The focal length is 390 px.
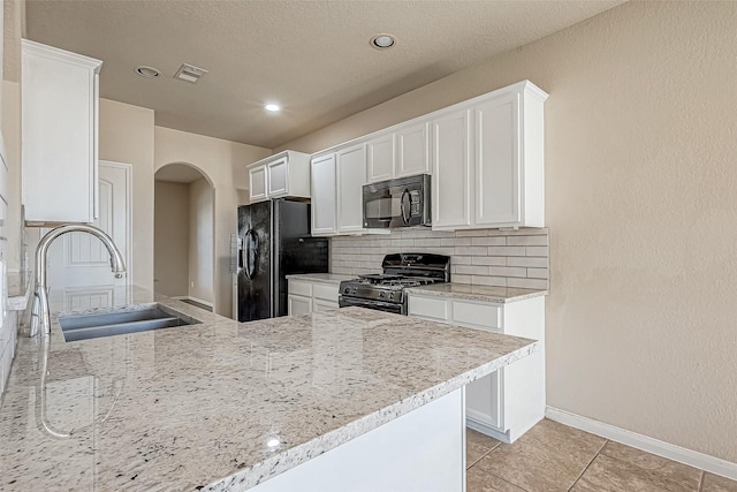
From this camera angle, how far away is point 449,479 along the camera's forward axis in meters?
1.12

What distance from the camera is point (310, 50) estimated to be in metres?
2.96

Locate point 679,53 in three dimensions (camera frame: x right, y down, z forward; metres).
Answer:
(1.76, -1.09, 2.20)

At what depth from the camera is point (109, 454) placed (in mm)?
549

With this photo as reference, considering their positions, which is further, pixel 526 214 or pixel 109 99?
pixel 109 99

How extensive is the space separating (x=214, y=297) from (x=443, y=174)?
3.89 meters

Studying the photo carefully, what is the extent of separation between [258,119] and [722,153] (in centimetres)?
408

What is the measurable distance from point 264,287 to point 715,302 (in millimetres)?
3708

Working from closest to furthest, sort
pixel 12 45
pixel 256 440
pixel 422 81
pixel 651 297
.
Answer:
pixel 256 440 < pixel 12 45 < pixel 651 297 < pixel 422 81

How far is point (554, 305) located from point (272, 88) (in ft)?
10.0

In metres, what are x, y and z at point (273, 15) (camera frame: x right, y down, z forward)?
(-0.62, -1.50, 2.54)

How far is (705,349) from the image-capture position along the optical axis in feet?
6.89

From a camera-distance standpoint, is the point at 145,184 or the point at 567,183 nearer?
the point at 567,183

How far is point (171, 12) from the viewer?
249 centimetres

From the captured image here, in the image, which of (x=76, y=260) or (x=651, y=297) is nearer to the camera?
(x=651, y=297)

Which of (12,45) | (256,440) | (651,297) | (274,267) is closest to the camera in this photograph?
(256,440)

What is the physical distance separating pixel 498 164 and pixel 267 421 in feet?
7.96

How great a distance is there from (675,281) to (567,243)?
63 centimetres

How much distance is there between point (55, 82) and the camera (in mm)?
2078

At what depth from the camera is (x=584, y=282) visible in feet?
8.40

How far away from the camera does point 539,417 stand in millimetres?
2660

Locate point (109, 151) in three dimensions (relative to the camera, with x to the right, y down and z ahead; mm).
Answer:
(-2674, -977, 4027)

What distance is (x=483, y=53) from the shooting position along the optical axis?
2.99 metres
